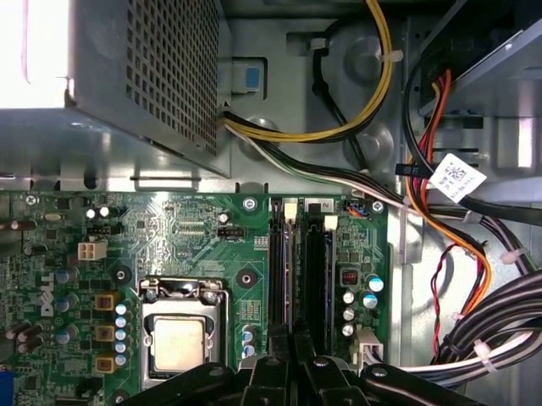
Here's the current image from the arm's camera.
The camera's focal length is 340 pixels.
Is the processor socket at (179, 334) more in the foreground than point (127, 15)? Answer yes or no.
No.
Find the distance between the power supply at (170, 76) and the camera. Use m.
0.101 meters.
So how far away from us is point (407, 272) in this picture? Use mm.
196 millimeters.
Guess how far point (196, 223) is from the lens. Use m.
0.196 meters.
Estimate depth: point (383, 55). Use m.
0.150 meters.
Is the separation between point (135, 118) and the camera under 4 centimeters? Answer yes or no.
No.
